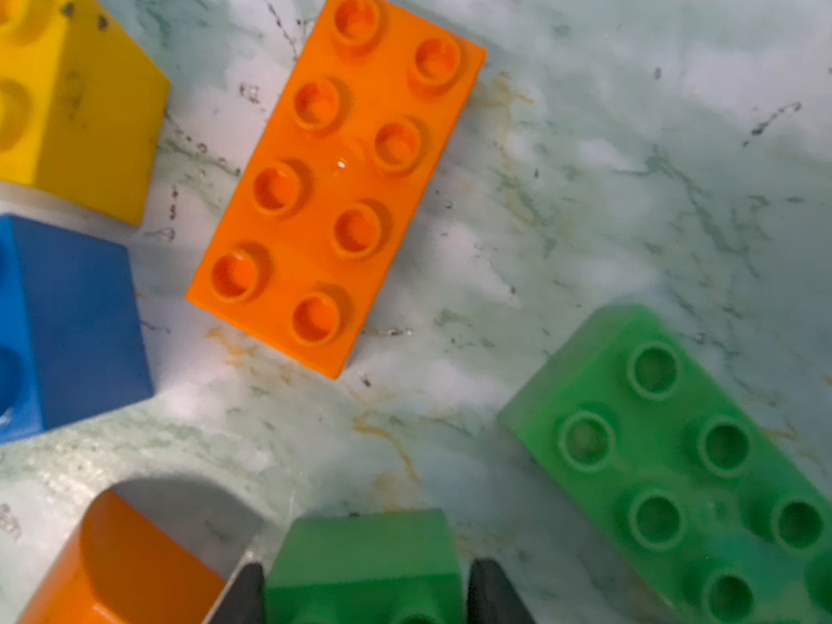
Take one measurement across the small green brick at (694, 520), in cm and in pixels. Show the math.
Real span: about 3.1 cm
Opposite edges: (639, 573), (774, 447)
Apparent span = sqrt((774 - 639)^2 + (573 - 447)^2) = 185 px
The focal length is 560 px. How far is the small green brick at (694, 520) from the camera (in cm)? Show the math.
Distance from the camera = focal length * real span / apparent span = 560 * 3.1 / 185 = 9.4 cm
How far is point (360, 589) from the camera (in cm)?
8.6
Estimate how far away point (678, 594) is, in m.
0.094
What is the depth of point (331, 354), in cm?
10.0
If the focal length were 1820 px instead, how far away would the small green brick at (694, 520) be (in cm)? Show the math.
Distance from the camera = focal length * real span / apparent span = 1820 * 3.1 / 185 = 30.5 cm
